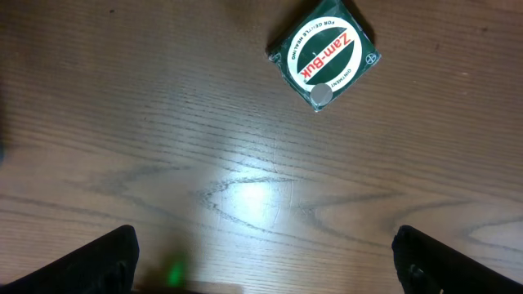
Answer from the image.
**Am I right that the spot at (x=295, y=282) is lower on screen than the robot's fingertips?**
Yes.

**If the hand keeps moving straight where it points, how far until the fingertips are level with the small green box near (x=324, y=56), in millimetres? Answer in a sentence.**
The fingertips would draw level with the small green box near (x=324, y=56) after a forward move of 136 millimetres.

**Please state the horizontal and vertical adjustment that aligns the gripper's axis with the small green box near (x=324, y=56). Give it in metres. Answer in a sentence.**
Move the gripper 0.045 metres to the right and 0.046 metres up.

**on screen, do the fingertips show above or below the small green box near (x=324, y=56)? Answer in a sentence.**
The fingertips appear below the small green box near (x=324, y=56) in the photo.

